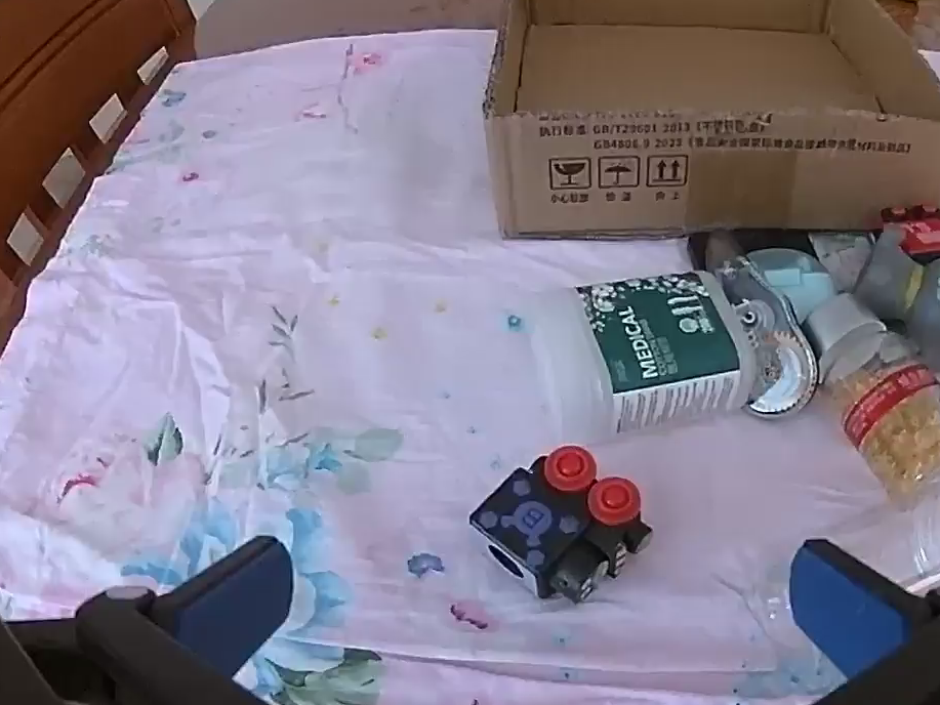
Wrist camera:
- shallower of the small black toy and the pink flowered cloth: the small black toy
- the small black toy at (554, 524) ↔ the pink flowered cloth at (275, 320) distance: 18.7 cm
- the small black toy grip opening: 5.4 cm
